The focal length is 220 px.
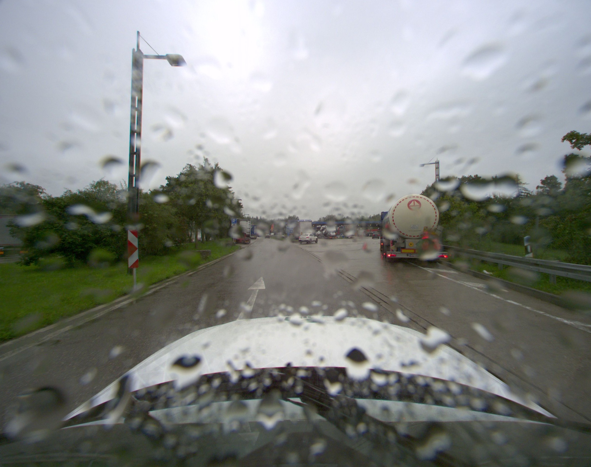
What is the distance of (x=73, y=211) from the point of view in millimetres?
10011

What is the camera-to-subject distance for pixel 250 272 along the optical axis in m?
8.98

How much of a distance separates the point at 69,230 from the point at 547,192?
1685 cm

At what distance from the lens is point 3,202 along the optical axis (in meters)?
20.0

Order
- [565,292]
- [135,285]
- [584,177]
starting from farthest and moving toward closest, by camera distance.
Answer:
[584,177]
[135,285]
[565,292]

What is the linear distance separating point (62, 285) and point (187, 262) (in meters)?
5.14

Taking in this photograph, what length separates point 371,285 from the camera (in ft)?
21.1

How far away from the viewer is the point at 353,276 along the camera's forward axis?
787cm

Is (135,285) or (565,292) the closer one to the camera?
(565,292)

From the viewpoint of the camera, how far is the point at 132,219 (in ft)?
40.1

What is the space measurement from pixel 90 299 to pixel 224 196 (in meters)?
15.2

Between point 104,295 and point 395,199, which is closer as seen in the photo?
point 104,295

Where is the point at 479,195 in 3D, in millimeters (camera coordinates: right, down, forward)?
(34548, -6990, 42415)

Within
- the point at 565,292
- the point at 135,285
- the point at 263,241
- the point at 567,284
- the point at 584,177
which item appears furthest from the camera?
the point at 263,241

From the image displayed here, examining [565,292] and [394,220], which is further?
[394,220]

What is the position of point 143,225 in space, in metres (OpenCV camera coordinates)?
(-4.16, -0.17, 5.90)

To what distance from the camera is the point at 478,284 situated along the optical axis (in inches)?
249

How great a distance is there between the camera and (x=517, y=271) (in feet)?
22.4

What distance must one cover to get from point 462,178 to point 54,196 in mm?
48656

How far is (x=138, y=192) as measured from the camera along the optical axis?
12.3 metres

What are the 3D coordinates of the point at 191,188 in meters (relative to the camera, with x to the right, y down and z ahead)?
(-9.38, -3.69, 19.14)

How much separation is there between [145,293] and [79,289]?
85.2 inches

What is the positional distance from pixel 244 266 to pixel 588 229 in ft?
47.1
